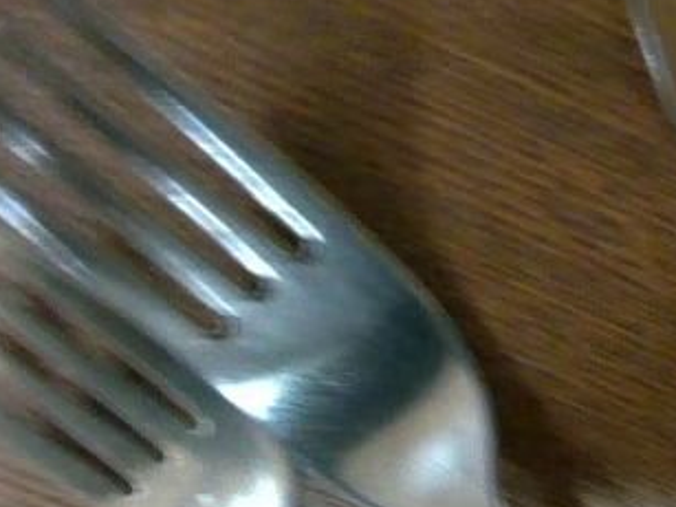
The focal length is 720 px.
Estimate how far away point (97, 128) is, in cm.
8.3
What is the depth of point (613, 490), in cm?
9.4
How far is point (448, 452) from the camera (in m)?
0.091
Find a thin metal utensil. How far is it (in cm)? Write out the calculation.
Position in the image: (340, 362)
Endpoints: (295, 452), (425, 293)
Apparent size = sqrt((425 - 295)^2 + (452 - 293)^2) = 205 px
Real size: about 2.6 cm
Depth = focal length * real size / apparent size = 720 * 2.6 / 205 = 9.1 cm
